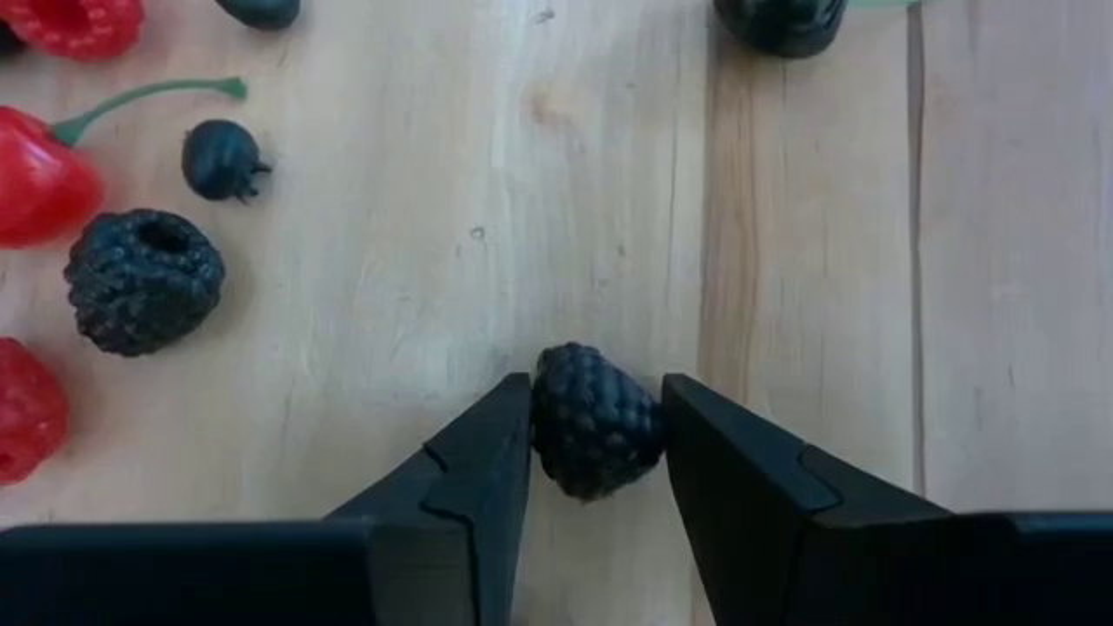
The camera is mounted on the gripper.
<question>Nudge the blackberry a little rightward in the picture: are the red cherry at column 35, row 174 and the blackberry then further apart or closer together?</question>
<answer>further apart</answer>
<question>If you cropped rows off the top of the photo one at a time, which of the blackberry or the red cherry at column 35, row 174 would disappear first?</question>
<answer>the red cherry</answer>
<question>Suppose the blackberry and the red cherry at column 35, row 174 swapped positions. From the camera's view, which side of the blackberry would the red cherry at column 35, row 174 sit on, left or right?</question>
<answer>right</answer>
